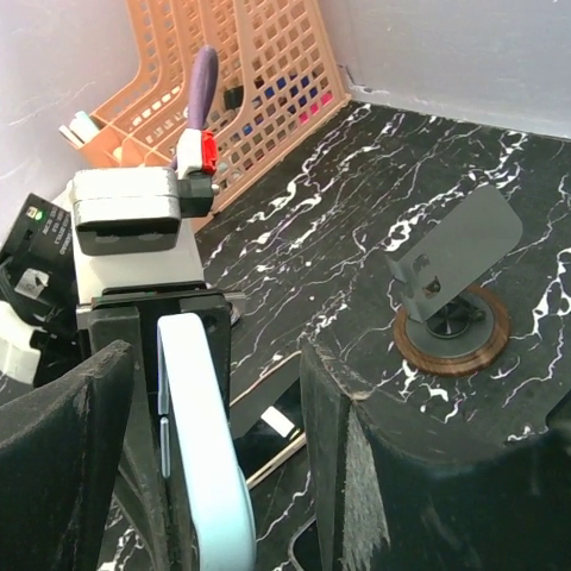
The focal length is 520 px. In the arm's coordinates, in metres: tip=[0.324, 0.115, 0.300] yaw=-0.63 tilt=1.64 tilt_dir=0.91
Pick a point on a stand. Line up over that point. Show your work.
Stand: at (451, 256)
Going straight down, the gripper lands at: (214, 351)
Offset right in the image: about 0.098 m
Offset up in the image: about 0.189 m
Image right, in the arm's axes = (cos(yaw), sin(yaw)) = (cos(-0.63), sin(-0.63)) = (0.808, -0.589)
Image up, in the arm's axes = (-sin(yaw), cos(yaw)) = (0.589, 0.808)
Move = offset right * image right + offset up * image up = 0.098 * (0.808, -0.589) + 0.189 * (0.589, 0.808) = (0.191, 0.095) m
New position = tip + move = (0.324, 0.115) + (0.191, 0.095) = (0.515, 0.210) m
Distance to move = sqrt(0.191^2 + 0.095^2) = 0.213 m
Lined up before moving (within 0.02 m)? 0.213 >= 0.02, so no
